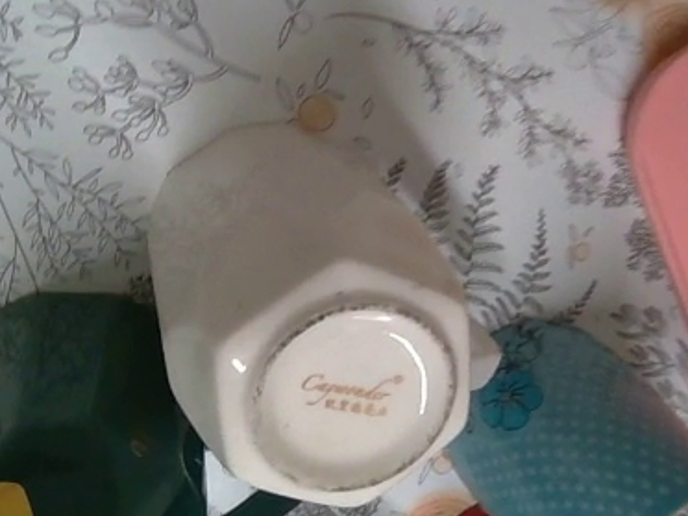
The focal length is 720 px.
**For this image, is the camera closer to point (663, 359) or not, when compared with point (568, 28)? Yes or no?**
no

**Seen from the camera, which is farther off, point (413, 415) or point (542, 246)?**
point (542, 246)

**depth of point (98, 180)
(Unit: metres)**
0.235

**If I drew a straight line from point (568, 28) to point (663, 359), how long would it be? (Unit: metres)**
0.159

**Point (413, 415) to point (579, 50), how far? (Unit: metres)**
0.169

